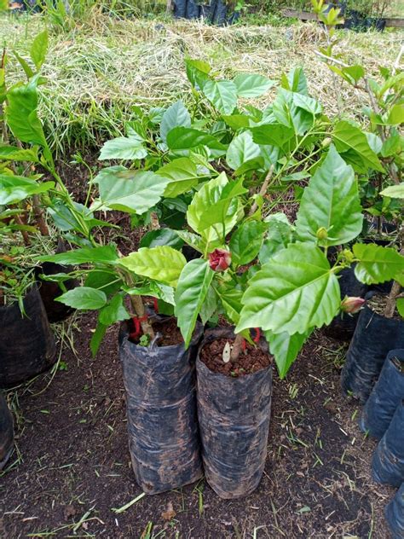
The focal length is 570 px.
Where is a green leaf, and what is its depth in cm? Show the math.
Position in the image: (291, 292)
Edges: (236, 327), (330, 269)
Size in pixels = √((330 − 236)² + (327 − 269)²) = 110 px
Physical size ≈ 12.4 cm
Depth = focal length × physical size / size in pixels = 570 × 12.4 / 110 = 64.3 cm
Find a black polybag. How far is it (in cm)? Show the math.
Position in the image: (233, 425)
Edges: (227, 327), (237, 496)
Size in pixels = √((237 − 227)² + (496 − 327)²) = 169 px
Physical size ≈ 30.6 cm
Depth = focal length × physical size / size in pixels = 570 × 30.6 / 169 = 103.2 cm
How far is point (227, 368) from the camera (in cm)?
99.5
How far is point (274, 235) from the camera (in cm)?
75.5
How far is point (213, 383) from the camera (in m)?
0.976
